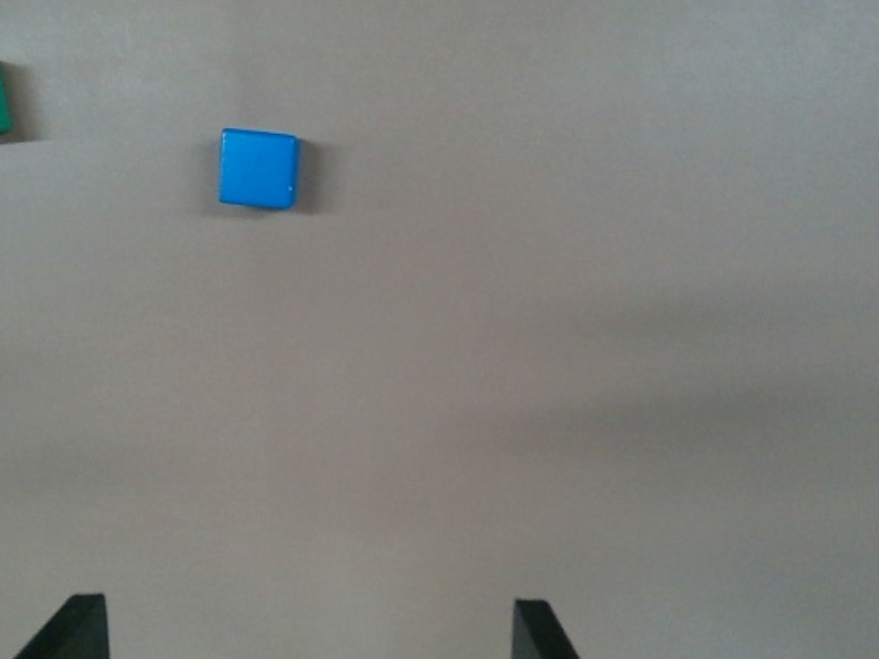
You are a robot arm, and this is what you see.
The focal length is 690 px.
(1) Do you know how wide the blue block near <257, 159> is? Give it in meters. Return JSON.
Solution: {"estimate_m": 0.050}
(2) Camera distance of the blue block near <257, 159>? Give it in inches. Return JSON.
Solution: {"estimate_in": 18.1}
